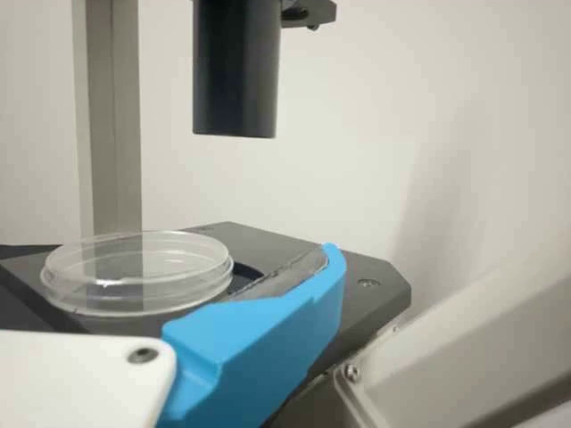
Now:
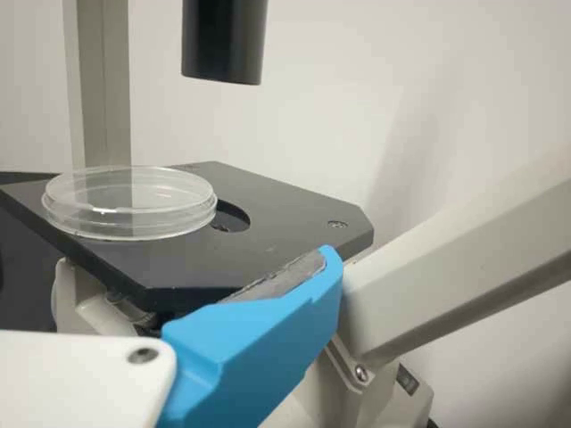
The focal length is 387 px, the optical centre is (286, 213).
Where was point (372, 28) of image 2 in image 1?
[418, 24]
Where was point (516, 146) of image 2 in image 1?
out of view
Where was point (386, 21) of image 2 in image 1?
[434, 16]
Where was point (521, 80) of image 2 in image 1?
out of view
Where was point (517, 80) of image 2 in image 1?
out of view
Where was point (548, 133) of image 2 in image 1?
out of view
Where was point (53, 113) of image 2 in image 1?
hidden
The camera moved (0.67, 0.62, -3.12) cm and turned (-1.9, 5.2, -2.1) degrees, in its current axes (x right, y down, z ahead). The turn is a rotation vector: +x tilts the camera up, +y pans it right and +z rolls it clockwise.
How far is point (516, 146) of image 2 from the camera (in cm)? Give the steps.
Same point in image 1: out of view, so can't triangulate
Estimated depth ≈ 33.7 cm
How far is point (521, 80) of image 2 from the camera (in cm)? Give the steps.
Same point in image 1: out of view, so can't triangulate
Estimated depth ≈ 32.6 cm
